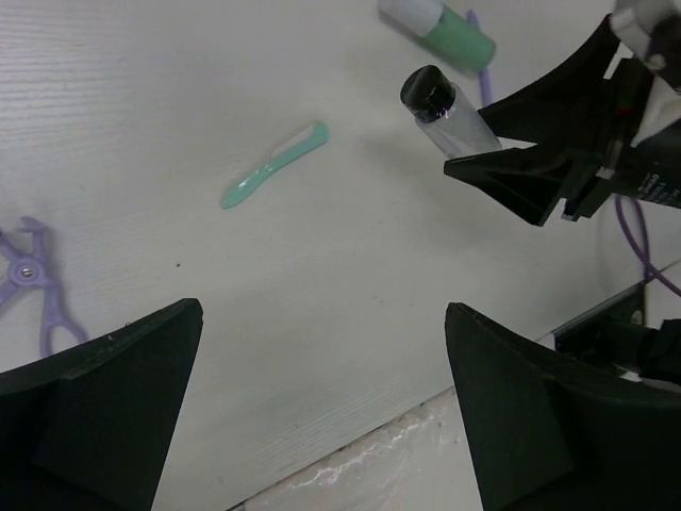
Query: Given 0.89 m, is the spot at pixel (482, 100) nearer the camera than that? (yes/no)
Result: yes
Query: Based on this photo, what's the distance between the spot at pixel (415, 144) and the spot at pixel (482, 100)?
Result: 9.8 cm
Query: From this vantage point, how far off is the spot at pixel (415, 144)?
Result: 38.3 cm
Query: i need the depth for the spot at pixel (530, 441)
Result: 8.3 cm
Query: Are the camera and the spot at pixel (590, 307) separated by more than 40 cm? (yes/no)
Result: yes
